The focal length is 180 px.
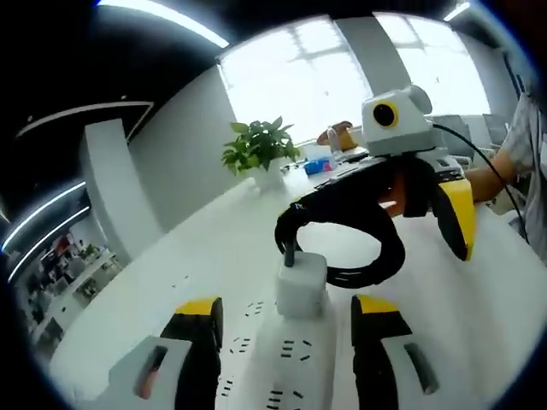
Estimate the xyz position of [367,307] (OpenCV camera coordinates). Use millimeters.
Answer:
(48, 51, 84)

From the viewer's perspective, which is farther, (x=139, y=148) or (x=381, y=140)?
(x=139, y=148)

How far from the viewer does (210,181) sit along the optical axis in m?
2.468

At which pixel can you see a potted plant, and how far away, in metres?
(259, 150), 0.724 metres

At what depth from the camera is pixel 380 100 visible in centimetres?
13.4

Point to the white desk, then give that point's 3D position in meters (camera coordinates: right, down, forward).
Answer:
(201, 256), at (-0.198, 0.099, 0.404)

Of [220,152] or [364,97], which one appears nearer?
[364,97]

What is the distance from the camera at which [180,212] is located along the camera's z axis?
282.2 cm

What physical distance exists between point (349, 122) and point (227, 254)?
1352 millimetres

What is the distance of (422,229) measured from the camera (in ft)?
0.675

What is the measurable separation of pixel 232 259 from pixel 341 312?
244 mm

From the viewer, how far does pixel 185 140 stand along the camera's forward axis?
225.8cm

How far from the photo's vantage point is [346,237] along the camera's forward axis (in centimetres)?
27.2

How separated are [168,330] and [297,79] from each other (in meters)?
2.473

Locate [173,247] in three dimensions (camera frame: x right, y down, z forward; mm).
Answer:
(-395, 113, 564)

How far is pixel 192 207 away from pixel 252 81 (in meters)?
2.127

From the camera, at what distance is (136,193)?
6.430 ft

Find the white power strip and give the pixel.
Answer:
[286, 380]

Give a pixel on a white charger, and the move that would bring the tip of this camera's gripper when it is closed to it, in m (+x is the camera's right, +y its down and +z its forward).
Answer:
(301, 286), offset (0.016, 0.000, -0.003)

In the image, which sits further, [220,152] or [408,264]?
[220,152]

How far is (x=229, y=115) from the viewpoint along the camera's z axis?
6.672 ft
